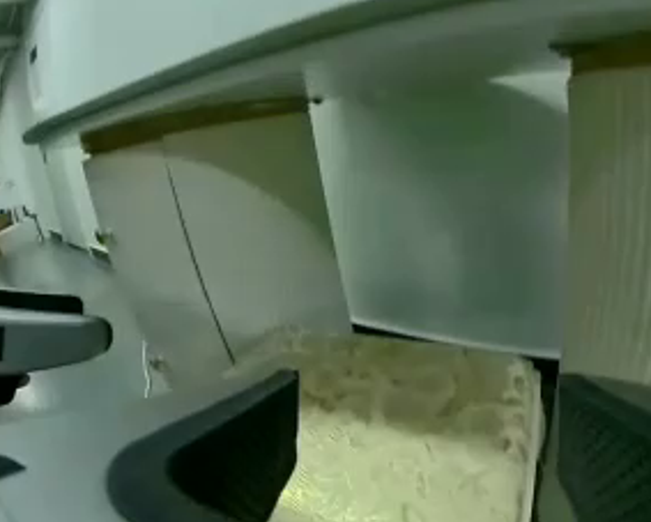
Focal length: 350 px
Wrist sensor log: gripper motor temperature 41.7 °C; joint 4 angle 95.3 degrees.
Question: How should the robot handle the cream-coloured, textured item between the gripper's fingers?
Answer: It should approach slowly and apply gentle pressure, so that the textured surface is not snagged or damaged.

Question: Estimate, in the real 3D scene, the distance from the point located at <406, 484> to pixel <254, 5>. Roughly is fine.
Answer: Somewhere around 111 centimetres.

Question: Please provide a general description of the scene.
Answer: The view looks beneath an overhanging white surface toward pale panels that resemble cabinet fronts. A cream-coloured, textured item lies in the foreground, and dark gripper fingers appear at the lower edge. A smooth grey floor extends into the background on the left.

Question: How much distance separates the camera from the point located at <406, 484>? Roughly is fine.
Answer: 25 centimetres.

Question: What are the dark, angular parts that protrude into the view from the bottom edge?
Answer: They appear to be the fingers of the gripper on which the camera is mounted.

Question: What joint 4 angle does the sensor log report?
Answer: 95.3 degrees.

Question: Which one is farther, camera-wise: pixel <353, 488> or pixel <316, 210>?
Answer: Pixel <316, 210> is more distant.

